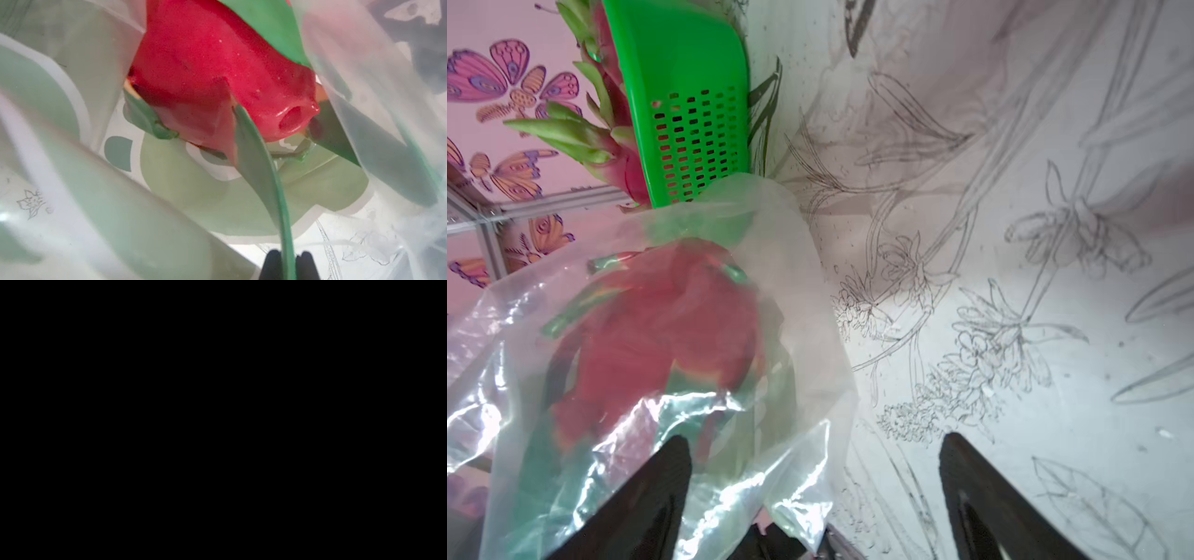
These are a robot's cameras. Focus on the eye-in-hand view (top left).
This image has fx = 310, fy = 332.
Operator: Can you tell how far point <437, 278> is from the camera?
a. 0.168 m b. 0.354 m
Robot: b
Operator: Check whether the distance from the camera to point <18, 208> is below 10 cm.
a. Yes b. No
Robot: b
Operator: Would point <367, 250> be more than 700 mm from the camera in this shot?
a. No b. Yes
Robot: a
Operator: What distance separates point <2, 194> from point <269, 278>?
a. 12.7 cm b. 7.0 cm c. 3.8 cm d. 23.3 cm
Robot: d
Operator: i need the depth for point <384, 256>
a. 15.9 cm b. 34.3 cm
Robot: b
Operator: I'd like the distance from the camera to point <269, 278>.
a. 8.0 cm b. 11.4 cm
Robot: a
